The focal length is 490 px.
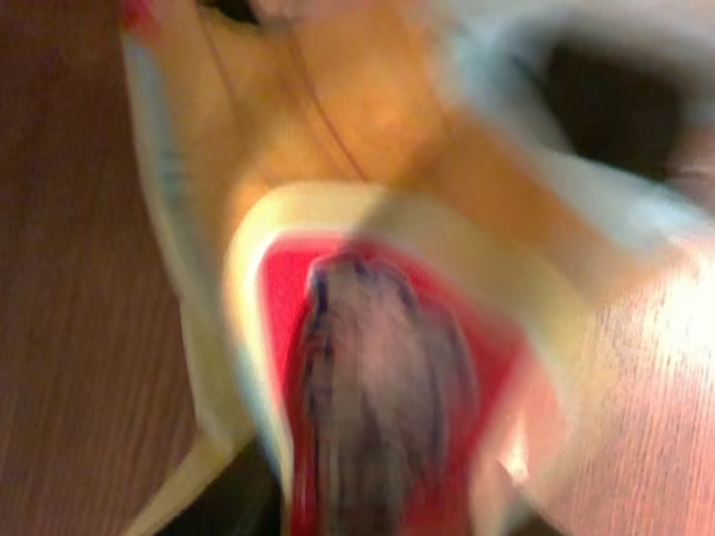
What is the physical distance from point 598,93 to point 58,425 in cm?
26.1

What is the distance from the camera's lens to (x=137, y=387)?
0.608 feet

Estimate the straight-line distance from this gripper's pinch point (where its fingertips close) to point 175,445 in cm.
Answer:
12.2

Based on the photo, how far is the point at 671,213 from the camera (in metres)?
0.221

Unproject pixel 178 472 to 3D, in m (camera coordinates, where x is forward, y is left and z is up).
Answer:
(0.188, 0.070, -0.080)

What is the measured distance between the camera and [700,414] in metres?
0.224

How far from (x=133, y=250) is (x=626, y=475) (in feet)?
0.769

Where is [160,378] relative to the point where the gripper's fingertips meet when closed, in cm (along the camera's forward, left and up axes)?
(9.2, 7.6, -0.8)

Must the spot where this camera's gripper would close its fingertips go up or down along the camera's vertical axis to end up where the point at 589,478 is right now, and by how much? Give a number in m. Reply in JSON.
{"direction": "down", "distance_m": 0.060}

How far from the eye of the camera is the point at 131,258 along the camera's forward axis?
185 mm

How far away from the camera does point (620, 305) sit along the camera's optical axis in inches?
8.58

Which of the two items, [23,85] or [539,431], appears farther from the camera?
[539,431]

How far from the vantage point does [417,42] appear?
198 millimetres

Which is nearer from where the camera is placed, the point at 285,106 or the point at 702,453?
the point at 285,106

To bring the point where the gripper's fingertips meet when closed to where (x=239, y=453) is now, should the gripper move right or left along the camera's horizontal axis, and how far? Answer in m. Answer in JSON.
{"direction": "left", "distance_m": 0.019}

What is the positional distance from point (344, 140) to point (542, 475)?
0.169 metres

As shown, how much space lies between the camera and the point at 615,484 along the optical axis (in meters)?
0.218

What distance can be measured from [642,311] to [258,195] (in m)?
0.179

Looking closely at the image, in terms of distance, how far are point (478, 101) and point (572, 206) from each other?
6.2 cm

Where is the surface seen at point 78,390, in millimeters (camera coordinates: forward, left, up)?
(182, 106, -47)

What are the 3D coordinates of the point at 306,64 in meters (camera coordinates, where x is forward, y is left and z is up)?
(0.192, 0.020, 0.081)

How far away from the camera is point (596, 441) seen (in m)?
0.216

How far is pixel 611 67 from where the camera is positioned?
21.3 cm

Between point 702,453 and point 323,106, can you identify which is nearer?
point 323,106

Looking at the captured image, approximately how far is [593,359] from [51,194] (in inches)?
9.22
